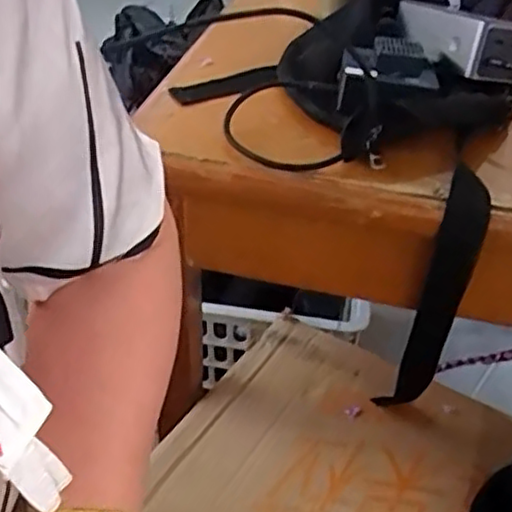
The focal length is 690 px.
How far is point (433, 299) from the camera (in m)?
0.565
